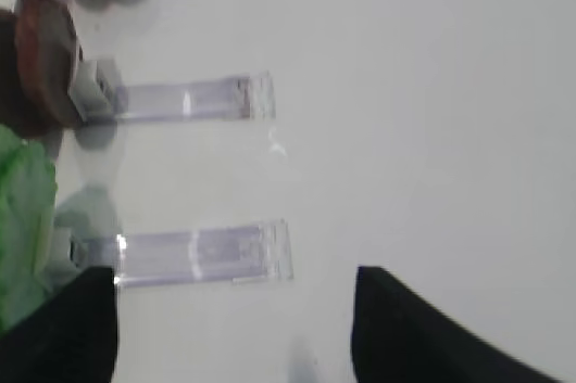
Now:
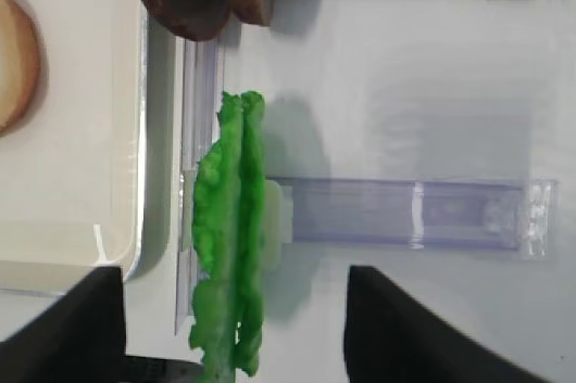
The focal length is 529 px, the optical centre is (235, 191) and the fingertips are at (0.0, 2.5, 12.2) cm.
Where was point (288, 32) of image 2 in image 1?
[93, 146]
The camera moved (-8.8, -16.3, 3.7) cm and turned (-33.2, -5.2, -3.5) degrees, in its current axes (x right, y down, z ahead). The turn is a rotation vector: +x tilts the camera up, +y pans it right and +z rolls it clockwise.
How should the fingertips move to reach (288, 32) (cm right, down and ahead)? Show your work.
Match in image 1: (93, 146)
Lens distortion: small
With the camera's turn undone = (93, 146) rotated by (33.2, 5.2, 3.5) degrees = (129, -228)
Disparity in y = -228 - 32 = -260 px
Pixels from centre = -228 - 191 = -419 px
Depth = (focal length × move down - pixels from centre × move ahead) / disparity = (529 × (-16.3) - (-419) × 3.7) / (-260) = (-8622.7 - (-1550.3)) / (-260) = -7072.4 / (-260) = 27.2 cm
Right of the camera = (x - centre x) × depth / focal length = (288 - 235) × 27.2 / 529 = 2.7 cm
Down from the camera = (y - centre y) × depth / focal length = (32 - 191) × 27.2 / 529 = -8.2 cm
Offset = (right, down, depth) - fingertips = (2.7, -8.2, 27.2) - (0.0, 2.5, 12.2) = (2.7, -10.7, 15.0) cm
Between the fingers? no
